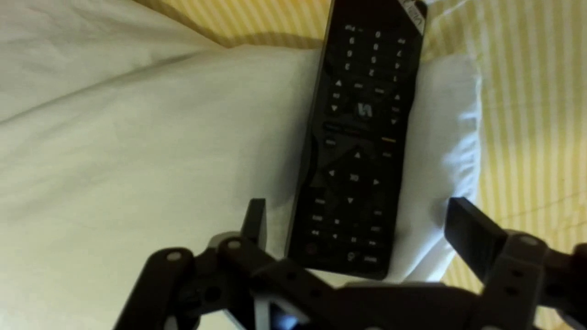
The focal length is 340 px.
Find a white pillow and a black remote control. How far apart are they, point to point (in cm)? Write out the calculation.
White pillow: at (183, 151), depth ≈ 16.5 cm
Black remote control: at (355, 147), depth ≈ 17.0 cm
Offset across the image ≈ 8.5 cm
Depth offset = 17.0 − 16.5 = 0.5 cm
Straight-line distance = √(offset across the image² + depth offset²) = √(8.5² + 0.5²) = 8.5 cm
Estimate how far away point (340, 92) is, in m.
0.172
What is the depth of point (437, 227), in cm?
16.2
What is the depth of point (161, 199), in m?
0.169
